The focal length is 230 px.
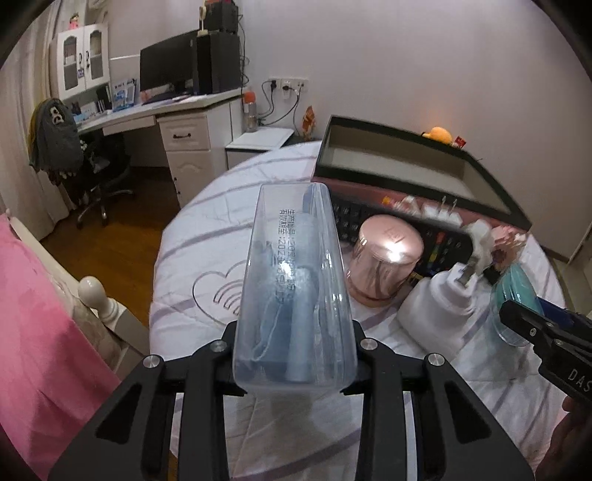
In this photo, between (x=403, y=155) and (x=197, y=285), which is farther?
(x=403, y=155)

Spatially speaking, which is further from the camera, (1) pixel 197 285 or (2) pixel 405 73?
(2) pixel 405 73

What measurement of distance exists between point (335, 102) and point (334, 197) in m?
1.29

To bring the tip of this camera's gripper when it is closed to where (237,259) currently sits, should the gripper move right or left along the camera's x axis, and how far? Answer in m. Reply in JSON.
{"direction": "left", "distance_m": 0.042}

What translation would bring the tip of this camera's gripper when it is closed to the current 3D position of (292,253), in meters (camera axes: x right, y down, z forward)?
(0.001, -0.031, -0.036)

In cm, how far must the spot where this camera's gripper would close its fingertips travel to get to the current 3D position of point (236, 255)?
7.3

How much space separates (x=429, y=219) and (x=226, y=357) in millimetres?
156

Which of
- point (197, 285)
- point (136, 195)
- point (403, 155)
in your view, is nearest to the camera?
point (197, 285)

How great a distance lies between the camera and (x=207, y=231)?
0.20 m

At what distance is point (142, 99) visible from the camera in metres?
1.26

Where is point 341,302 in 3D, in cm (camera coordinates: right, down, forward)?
(1.9, 2.2, 8.1)

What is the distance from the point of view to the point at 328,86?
43.39 inches

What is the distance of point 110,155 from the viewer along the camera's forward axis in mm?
1203

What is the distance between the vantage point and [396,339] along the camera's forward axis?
5.24 inches

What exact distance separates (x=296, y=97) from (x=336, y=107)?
0.817ft

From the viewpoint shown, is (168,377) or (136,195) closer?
(168,377)

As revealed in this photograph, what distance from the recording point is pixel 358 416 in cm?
9.7

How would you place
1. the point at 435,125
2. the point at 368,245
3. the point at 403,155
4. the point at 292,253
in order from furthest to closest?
the point at 435,125 → the point at 403,155 → the point at 368,245 → the point at 292,253

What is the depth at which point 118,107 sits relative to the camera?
129.1 centimetres

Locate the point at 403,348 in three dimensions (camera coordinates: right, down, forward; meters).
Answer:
(0.076, 0.070, 0.128)

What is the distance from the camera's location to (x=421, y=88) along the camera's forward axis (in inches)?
37.09

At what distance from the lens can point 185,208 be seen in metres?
0.24

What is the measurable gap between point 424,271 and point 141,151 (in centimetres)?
232.7

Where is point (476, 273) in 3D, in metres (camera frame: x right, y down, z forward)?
(0.161, 0.025, 0.147)

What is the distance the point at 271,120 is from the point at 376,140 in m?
1.17

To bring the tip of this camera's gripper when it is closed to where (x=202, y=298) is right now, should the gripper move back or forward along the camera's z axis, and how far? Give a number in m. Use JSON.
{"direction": "forward", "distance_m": 0.022}

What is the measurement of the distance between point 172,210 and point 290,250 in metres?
1.55
